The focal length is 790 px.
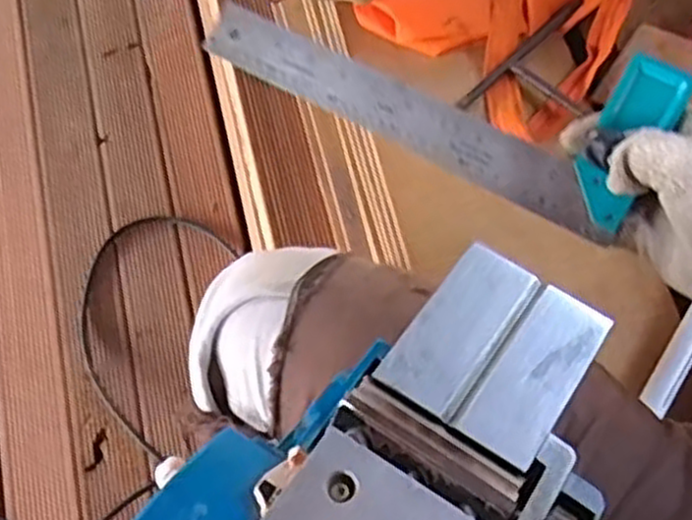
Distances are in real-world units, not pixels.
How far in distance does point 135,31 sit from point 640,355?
29.58 inches

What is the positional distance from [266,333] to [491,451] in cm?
15.8

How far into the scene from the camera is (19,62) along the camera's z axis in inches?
39.66

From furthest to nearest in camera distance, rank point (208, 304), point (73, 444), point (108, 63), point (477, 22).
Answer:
point (108, 63) > point (73, 444) > point (477, 22) > point (208, 304)

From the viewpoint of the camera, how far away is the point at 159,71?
3.261ft

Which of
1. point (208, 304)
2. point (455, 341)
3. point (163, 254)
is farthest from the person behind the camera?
point (163, 254)

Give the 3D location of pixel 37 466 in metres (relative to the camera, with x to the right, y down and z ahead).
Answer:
(-0.310, 0.208, 0.803)

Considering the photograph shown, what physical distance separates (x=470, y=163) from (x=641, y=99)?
4.20 inches

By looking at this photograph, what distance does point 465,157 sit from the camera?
0.49 meters

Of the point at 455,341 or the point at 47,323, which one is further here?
the point at 47,323

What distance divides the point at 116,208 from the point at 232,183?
136 millimetres

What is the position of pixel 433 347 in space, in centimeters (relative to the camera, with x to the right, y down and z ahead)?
(3.9, 3.8, 34.4)

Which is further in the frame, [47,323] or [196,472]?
[47,323]

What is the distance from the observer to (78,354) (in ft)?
2.79

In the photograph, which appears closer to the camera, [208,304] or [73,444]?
[208,304]

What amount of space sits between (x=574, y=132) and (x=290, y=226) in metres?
0.37

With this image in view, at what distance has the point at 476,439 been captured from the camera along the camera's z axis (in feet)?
1.05

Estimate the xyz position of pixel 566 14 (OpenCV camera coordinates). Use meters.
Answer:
(0.190, -0.211, 0.675)

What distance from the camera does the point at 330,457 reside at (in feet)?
1.02

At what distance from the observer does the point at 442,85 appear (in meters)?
0.67

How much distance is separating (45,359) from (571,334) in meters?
0.66

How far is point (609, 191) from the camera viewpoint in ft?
1.47

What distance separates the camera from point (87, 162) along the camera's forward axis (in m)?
0.95
